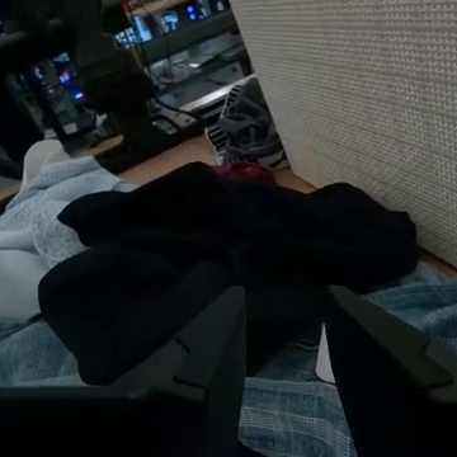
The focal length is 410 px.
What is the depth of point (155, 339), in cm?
16.1
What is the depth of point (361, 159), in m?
0.324
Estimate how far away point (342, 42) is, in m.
0.270
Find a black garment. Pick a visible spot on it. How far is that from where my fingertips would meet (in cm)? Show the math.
Where the fingertips would meet: at (286, 300), depth ≈ 10.9 cm
Black garment: at (201, 234), depth ≈ 21.4 cm
Forward = object depth − fingertip depth = 21.4 − 10.9 = 10.5 cm
Right of the fingertips ≈ -3.4 cm
Down from the fingertips ≈ -1.7 cm
Total distance = √(forward² + right² + down²) = √(10.5² + (-3.4)² + (-1.7)²) = 11.2 cm
